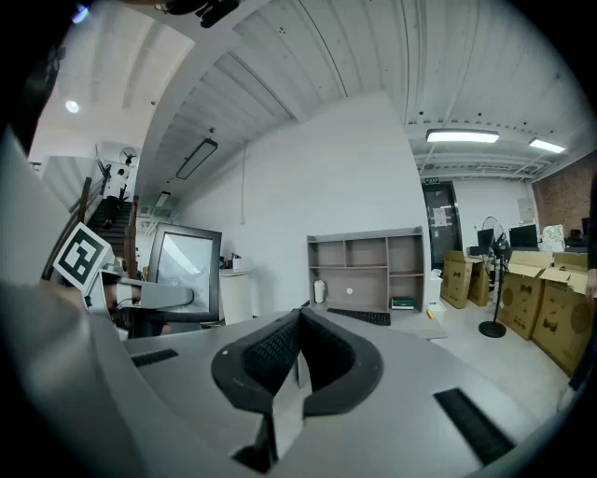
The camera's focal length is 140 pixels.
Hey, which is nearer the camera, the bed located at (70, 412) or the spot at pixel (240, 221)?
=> bed not visible
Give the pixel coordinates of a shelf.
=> (368, 272)
